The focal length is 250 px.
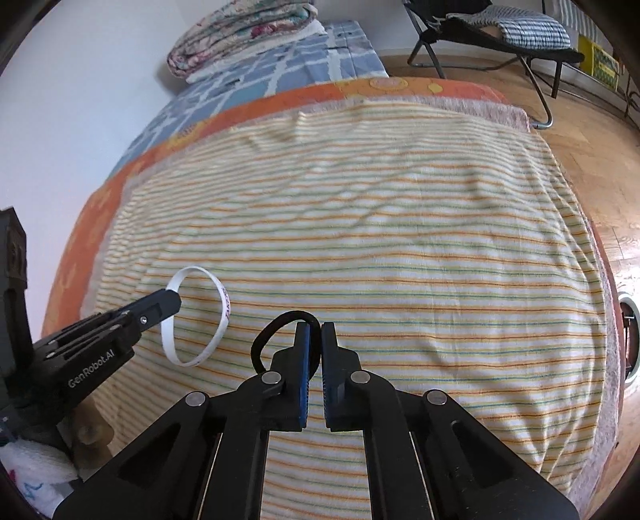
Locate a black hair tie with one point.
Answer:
(268, 336)

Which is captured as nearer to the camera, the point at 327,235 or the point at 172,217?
the point at 327,235

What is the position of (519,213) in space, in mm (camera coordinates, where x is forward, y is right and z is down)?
(141, 162, -42)

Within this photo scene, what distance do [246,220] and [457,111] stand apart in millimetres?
265

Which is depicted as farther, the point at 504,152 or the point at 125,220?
the point at 125,220

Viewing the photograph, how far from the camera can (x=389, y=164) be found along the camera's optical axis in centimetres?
19.2

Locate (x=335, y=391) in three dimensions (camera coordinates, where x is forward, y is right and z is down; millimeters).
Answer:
(72, 6, 40)

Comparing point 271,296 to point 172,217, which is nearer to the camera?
point 271,296

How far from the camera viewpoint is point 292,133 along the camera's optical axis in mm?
246

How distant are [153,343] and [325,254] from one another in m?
0.171

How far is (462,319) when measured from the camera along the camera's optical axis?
0.128 metres

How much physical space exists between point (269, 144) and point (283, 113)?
0.060 metres

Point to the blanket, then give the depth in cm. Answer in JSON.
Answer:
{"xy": [400, 239], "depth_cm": 16.0}

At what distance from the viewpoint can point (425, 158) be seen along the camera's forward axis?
185 millimetres

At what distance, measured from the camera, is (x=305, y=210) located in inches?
7.59

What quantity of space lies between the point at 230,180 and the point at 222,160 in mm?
48

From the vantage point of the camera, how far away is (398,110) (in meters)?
0.221

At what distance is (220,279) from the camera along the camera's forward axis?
18.6cm

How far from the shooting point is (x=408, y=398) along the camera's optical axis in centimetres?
6.9

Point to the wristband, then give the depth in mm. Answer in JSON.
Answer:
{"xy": [216, 332], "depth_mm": 163}
